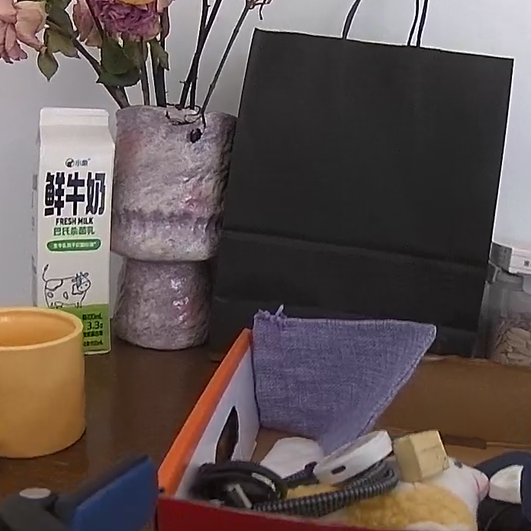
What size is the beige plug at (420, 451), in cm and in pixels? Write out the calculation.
Actual span ~ 2.4 cm
Edges: (415, 432), (428, 481)
Span in pixels = sqrt((428 - 415)**2 + (481 - 432)**2) = 51 px
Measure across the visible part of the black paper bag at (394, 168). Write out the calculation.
Actual span ~ 24.9 cm
Edges: (233, 148), (498, 182)
Span in pixels = sqrt((498 - 233)**2 + (182 - 148)**2) = 267 px
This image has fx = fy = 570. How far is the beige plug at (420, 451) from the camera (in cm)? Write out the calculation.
Distance from the camera = focal length * actual span / span in pixels = 570 * 2.4 / 51 = 26.8 cm
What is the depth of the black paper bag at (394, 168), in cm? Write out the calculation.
Distance from the camera = focal length * actual span / span in pixels = 570 * 24.9 / 267 = 53.2 cm
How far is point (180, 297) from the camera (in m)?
0.557
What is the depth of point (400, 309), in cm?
54.0
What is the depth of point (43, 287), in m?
0.474
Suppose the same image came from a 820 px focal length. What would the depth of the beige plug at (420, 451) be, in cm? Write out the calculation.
Distance from the camera = focal length * actual span / span in pixels = 820 * 2.4 / 51 = 38.6 cm
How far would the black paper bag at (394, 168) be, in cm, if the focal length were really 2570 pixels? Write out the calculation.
Distance from the camera = focal length * actual span / span in pixels = 2570 * 24.9 / 267 = 239.7 cm
